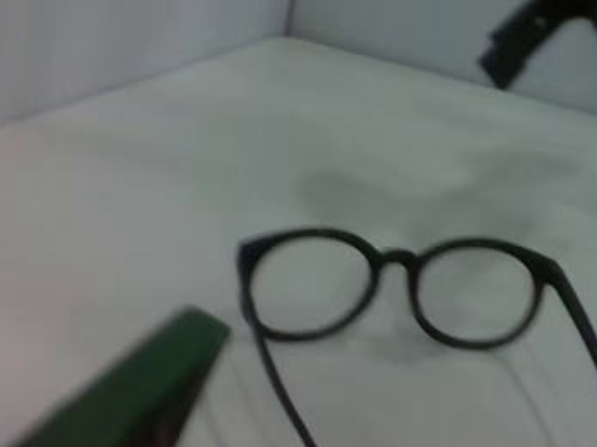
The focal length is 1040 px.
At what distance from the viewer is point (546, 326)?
1.661 feet

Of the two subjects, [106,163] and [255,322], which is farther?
[106,163]

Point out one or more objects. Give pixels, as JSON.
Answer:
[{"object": "glasses", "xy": [399, 257]}]

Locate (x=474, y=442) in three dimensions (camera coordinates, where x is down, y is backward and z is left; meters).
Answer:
(0.087, -0.410, -0.070)

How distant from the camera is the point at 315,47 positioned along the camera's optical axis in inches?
36.80

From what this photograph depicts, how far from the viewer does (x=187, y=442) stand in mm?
391

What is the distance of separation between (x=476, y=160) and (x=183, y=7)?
0.251 metres

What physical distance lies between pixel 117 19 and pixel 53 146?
0.408ft

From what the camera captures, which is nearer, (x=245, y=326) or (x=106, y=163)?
(x=245, y=326)

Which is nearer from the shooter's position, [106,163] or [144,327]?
[144,327]

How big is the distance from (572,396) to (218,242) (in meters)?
0.200

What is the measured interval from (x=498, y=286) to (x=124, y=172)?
0.229m

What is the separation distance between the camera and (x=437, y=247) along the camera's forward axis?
46.1 centimetres

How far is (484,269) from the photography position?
1.825ft

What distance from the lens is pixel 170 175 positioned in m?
0.621

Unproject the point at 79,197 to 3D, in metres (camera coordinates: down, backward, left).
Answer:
(-0.014, -0.577, 0.118)

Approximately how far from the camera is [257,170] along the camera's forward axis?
648 millimetres

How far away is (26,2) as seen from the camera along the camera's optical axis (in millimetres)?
632
